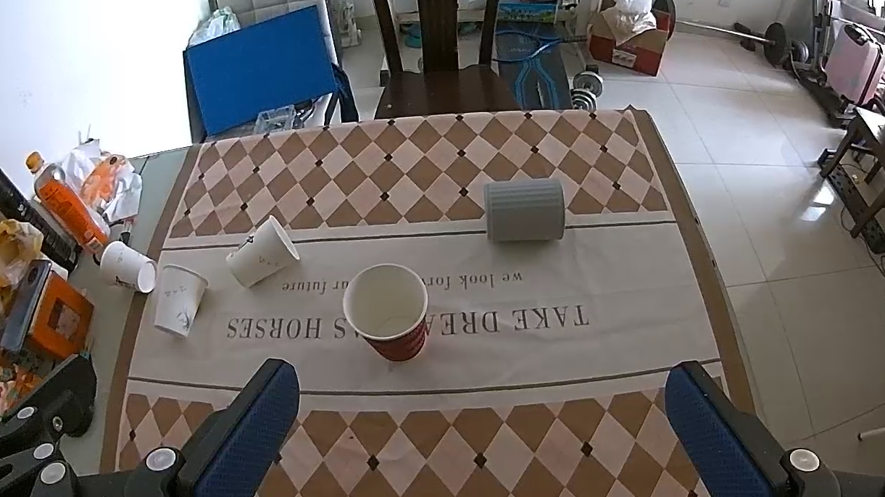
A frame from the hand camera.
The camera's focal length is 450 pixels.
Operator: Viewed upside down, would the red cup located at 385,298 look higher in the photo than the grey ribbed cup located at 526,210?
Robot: yes
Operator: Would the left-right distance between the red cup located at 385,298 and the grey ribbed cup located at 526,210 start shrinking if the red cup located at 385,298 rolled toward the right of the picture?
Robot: yes
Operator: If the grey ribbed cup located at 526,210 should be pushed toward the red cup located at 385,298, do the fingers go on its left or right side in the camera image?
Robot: right
